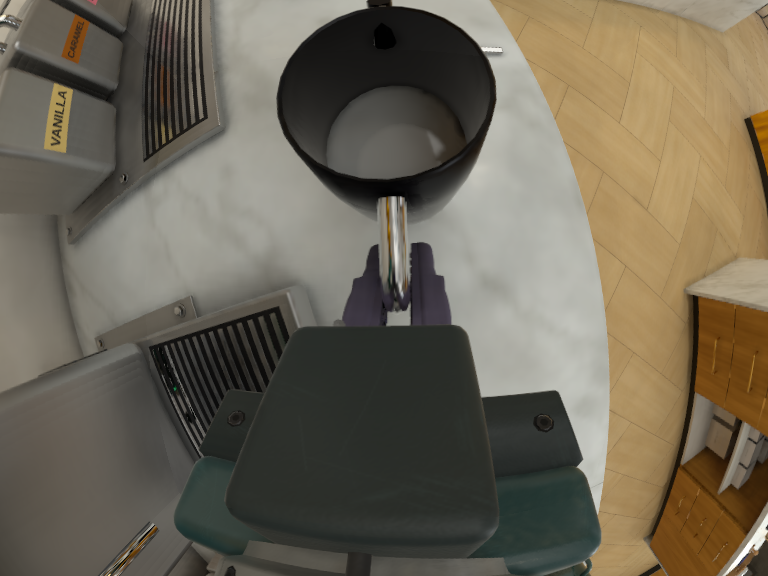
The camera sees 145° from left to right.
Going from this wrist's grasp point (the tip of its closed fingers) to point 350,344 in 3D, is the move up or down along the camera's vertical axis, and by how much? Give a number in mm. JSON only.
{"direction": "down", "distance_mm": 26}

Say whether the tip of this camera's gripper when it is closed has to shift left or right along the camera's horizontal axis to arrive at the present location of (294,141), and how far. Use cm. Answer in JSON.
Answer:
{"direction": "left", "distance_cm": 3.9}

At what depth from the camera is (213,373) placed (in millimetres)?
235

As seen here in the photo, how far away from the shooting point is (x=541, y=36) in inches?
36.99

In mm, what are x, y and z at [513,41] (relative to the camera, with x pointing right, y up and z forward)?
(124, 237, 205)

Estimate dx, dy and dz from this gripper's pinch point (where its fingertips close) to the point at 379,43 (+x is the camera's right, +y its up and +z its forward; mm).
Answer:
(-11, 88, -67)

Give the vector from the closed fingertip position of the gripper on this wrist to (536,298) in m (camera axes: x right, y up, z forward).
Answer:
(0.120, -0.026, 0.068)

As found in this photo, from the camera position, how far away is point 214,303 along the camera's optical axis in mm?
264

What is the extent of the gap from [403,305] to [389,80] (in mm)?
127

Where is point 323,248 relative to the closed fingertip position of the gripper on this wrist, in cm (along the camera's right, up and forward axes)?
(-6.0, 1.5, 8.0)

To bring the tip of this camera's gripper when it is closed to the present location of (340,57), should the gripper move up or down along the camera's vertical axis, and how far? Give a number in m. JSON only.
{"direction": "up", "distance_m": 0.086}

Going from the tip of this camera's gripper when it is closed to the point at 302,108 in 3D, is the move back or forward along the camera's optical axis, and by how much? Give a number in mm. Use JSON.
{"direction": "back", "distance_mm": 55}

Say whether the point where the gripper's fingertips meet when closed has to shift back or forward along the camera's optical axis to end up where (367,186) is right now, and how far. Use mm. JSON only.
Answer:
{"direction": "back", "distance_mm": 77}

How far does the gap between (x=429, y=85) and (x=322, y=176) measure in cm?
9.5

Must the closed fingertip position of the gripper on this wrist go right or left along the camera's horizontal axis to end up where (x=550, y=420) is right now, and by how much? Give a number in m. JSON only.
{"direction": "right", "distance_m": 0.025}

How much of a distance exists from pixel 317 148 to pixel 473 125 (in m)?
0.079

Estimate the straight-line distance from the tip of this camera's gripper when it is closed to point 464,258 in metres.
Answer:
0.089

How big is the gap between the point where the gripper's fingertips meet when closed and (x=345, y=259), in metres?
0.089

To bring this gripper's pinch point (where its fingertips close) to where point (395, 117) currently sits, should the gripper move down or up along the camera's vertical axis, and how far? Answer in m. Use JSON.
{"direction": "up", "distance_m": 0.079}

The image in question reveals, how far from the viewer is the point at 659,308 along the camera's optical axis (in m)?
1.042
